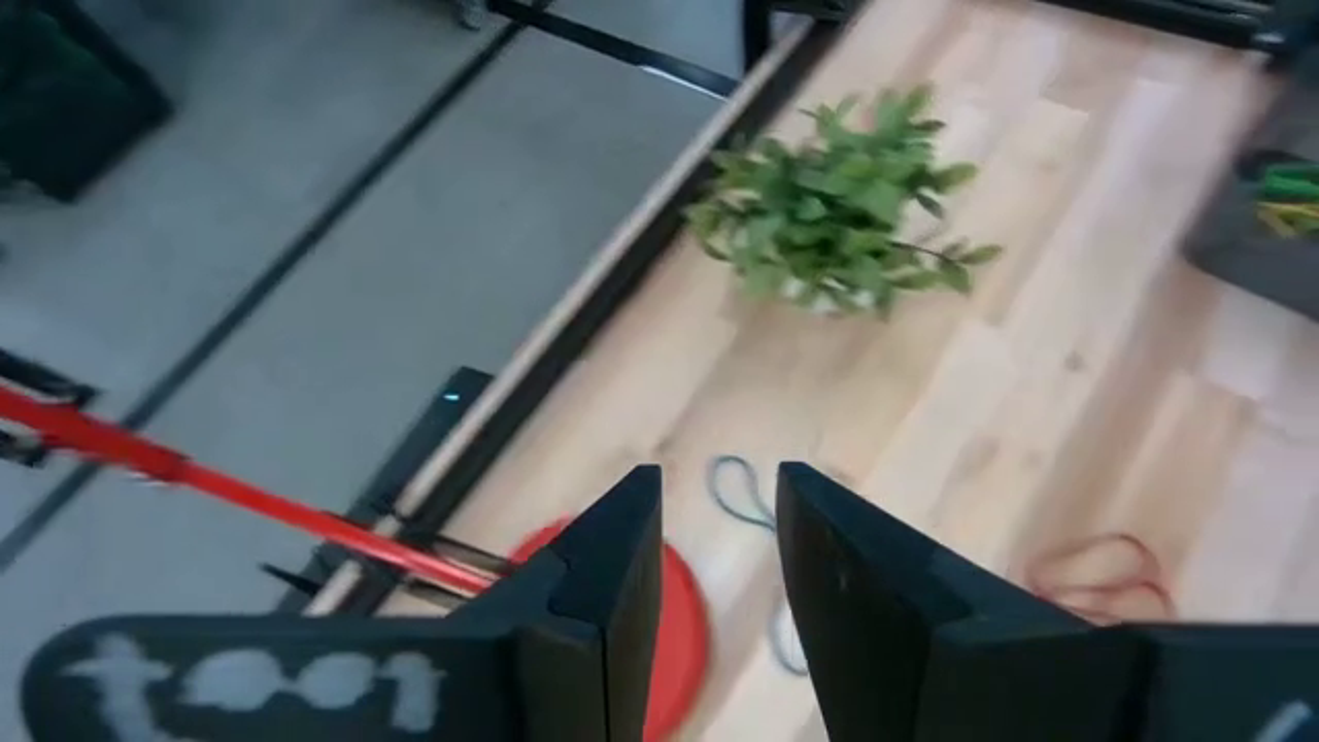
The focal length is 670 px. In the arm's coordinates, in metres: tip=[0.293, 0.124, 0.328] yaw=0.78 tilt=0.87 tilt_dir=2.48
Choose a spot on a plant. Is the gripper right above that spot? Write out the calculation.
Plant: at (798, 217)
Where the gripper would land: (765, 683)
Offset right in the picture ~ 0.038 m
Offset up in the picture ~ 0.233 m
Picture right, in the arm's axes = (cos(yaw), sin(yaw)) = (cos(0.78), sin(0.78)) = (0.711, 0.703)
Picture up, in the arm's axes = (-sin(yaw), cos(yaw)) = (-0.703, 0.711)
Move = offset right * picture right + offset up * picture up = 0.038 * (0.711, 0.703) + 0.233 * (-0.703, 0.711) = (-0.137, 0.192) m
Goal = tip + move = (0.293, 0.124) + (-0.137, 0.192) = (0.156, 0.316) m
Distance to move = sqrt((-0.137)**2 + 0.192**2) = 0.236 m
Lined up (within 0.02 m)? 0.236 >= 0.02, so no
